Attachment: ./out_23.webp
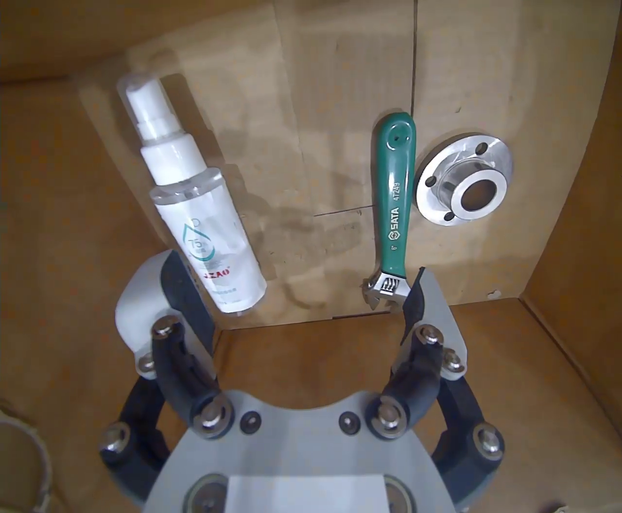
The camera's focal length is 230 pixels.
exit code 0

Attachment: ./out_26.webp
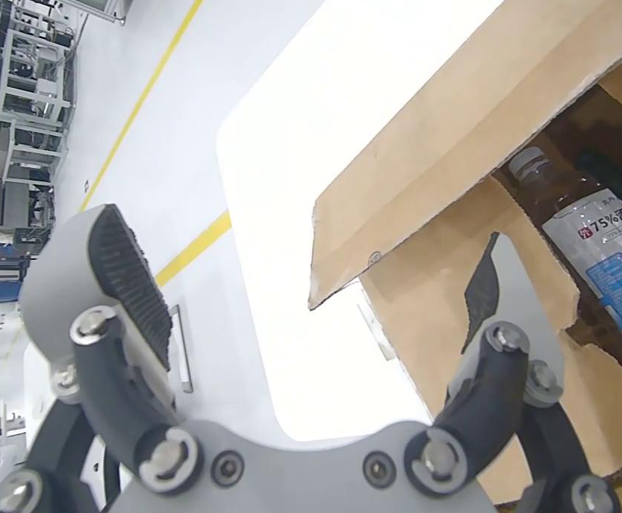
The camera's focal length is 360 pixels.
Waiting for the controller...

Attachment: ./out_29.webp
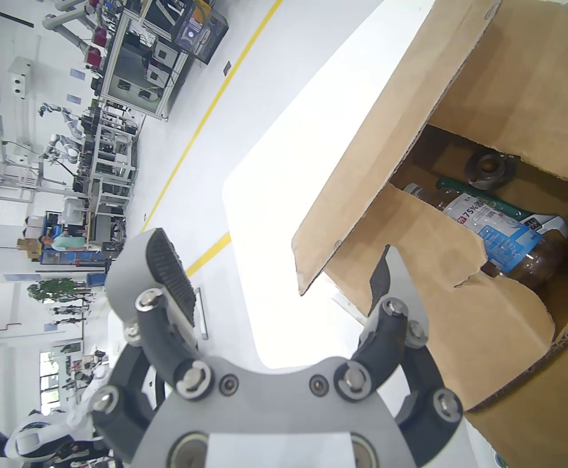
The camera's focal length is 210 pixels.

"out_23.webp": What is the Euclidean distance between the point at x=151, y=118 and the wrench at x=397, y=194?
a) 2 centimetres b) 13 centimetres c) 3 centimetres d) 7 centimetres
b)
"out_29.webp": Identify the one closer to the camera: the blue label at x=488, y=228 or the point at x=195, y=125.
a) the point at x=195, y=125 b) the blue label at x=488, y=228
b)
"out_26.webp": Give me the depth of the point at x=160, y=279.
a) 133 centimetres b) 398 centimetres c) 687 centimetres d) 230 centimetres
d)
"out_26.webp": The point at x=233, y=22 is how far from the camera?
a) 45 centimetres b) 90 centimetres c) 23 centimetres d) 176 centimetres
d)
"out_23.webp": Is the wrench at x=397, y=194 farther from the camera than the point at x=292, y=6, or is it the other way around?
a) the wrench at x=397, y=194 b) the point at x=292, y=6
a)
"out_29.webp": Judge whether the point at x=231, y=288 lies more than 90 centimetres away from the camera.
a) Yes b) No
a)
